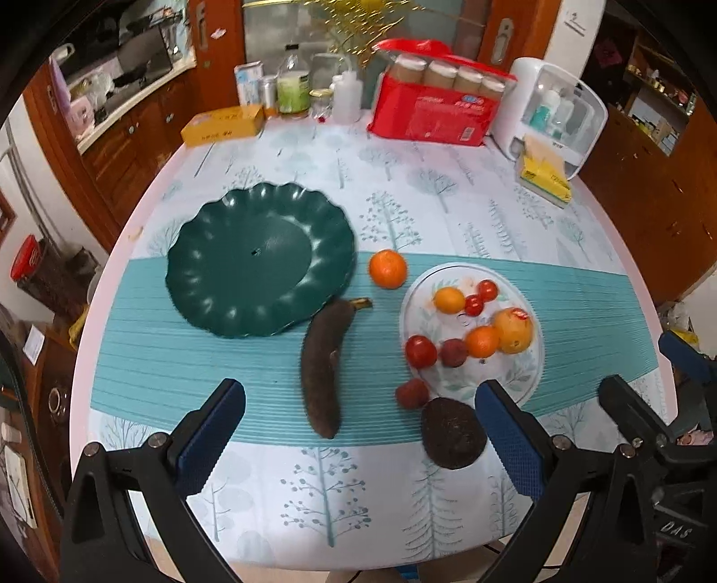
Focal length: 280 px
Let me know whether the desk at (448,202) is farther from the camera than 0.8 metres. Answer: No
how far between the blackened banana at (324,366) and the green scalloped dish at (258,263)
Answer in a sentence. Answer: They're about 0.158 metres apart.
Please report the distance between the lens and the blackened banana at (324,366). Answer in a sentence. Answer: The depth is 0.244 metres.
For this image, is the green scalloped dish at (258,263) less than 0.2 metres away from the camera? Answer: No
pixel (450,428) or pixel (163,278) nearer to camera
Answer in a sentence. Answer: That's pixel (450,428).
